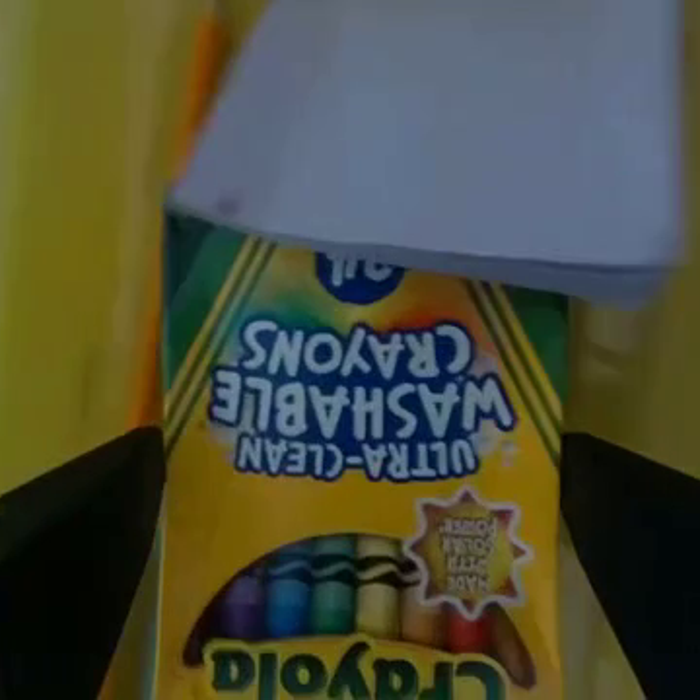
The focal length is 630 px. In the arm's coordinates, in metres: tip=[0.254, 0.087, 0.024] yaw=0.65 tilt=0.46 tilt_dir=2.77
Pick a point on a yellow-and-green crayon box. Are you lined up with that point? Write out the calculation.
Yellow-and-green crayon box: pixel (358, 485)
Going straight down, the gripper lands at: (373, 465)
Error right in the picture ≈ -0.002 m
Error up in the picture ≈ -0.004 m
Picture right, in the arm's axes = (cos(yaw), sin(yaw)) = (cos(0.65), sin(0.65)) = (0.796, 0.605)
Picture up, in the arm's axes = (-sin(yaw), cos(yaw)) = (-0.605, 0.796)
Move = error right × picture right + error up × picture up = -0.002 × (0.796, 0.605) + (-0.004) × (-0.605, 0.796) = (0.001, -0.004) m
Goal = tip + move = (0.254, 0.087) + (0.001, -0.004) = (0.255, 0.083) m
Length of the move = √(0.001² + (-0.004)²) = 0.004 m
Lined up (within 0.02 m)? 0.004 < 0.02, so yes
